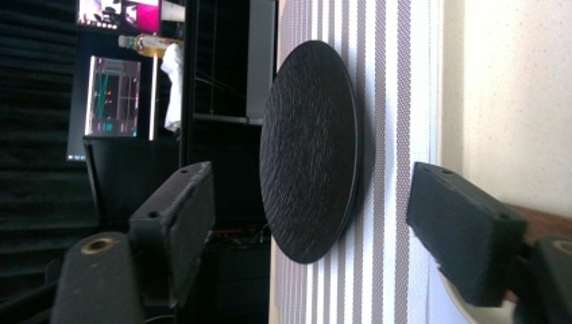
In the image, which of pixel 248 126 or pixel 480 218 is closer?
pixel 480 218

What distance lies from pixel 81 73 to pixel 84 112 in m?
0.189

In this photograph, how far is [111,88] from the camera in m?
1.350

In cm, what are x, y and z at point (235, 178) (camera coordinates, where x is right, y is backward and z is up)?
(-24.0, -139.2, -7.9)

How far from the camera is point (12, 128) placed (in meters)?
1.510

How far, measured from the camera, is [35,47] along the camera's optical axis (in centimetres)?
153.9

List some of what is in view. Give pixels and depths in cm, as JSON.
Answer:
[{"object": "plate", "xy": [310, 150], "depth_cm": 28.5}, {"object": "lit screen", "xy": [112, 88], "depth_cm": 135.3}]

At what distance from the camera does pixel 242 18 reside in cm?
176.8

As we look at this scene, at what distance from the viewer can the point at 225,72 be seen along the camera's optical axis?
5.627ft

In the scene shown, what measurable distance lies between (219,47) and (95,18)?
615 mm

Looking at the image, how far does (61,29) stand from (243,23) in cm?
98.6

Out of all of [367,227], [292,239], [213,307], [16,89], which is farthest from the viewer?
[16,89]

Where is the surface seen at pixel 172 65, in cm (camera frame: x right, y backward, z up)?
(-43.3, -110.8, 36.7)

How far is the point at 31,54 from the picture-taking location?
5.030ft

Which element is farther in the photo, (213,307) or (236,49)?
(236,49)

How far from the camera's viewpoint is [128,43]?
116.7 centimetres

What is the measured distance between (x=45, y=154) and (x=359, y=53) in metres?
1.888

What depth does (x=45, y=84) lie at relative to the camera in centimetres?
155.3
